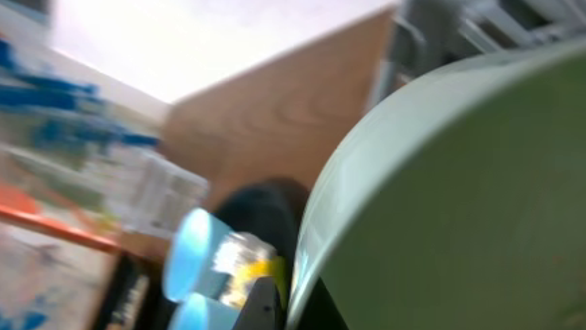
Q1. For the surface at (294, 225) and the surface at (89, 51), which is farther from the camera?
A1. The surface at (89, 51).

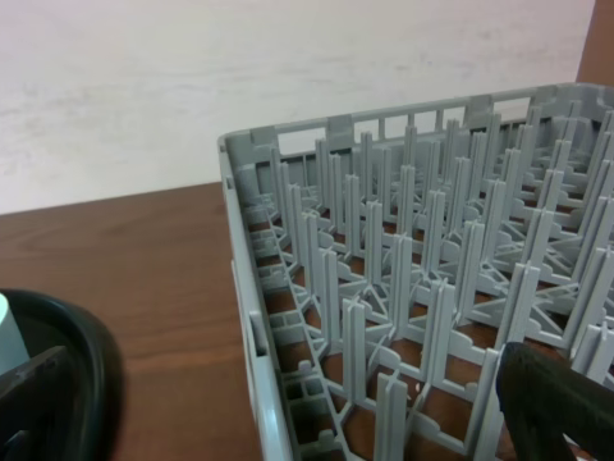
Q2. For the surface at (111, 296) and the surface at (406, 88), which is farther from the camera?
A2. The surface at (406, 88).

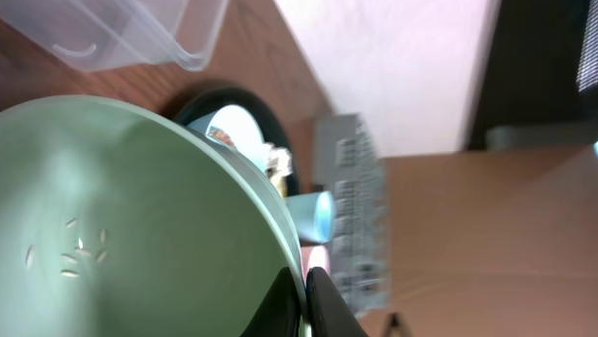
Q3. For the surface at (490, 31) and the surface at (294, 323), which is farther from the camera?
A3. The surface at (490, 31).

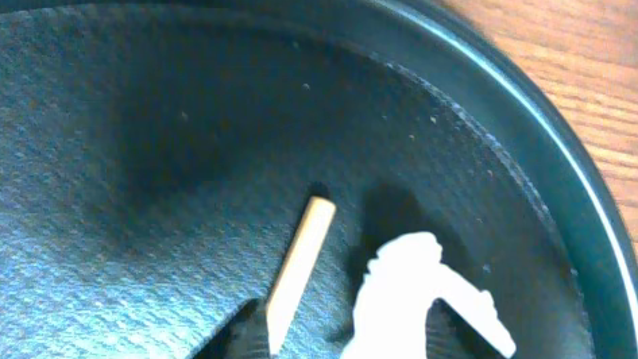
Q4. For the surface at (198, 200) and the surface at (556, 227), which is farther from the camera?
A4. The surface at (556, 227).

